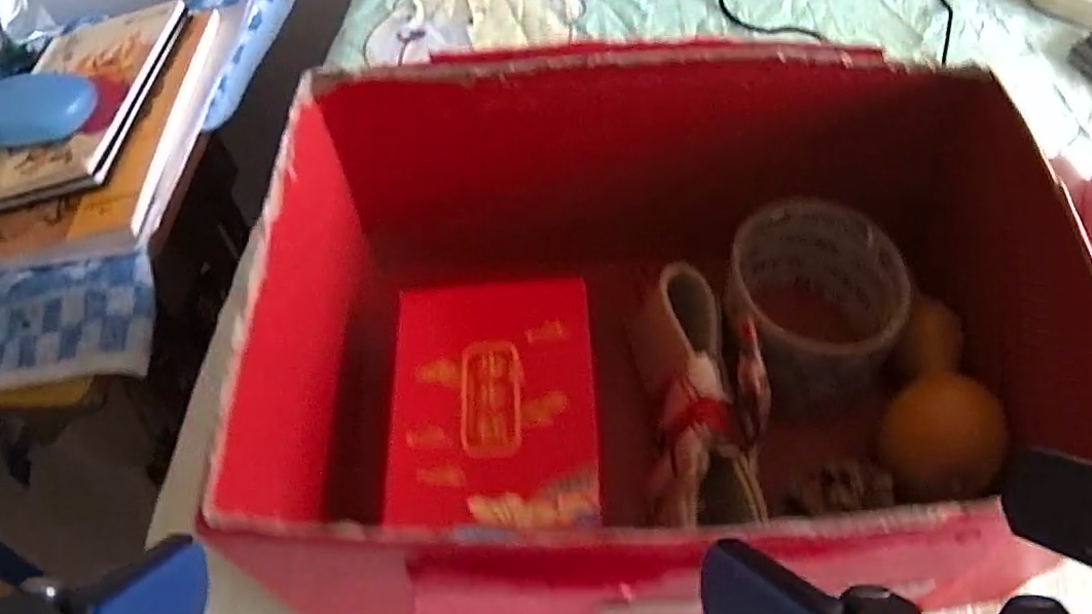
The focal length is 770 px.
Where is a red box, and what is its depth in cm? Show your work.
Location: (492, 437)
Opposite edges: (392, 403), (594, 403)
Size in pixels = 594 - 392 = 202 px
Actual size ≈ 6.2 cm
Distance = focal length * actual size / size in pixels = 770 * 6.2 / 202 = 23.6 cm
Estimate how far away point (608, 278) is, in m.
0.296
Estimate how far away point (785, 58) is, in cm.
22.4
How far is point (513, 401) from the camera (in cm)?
23.3
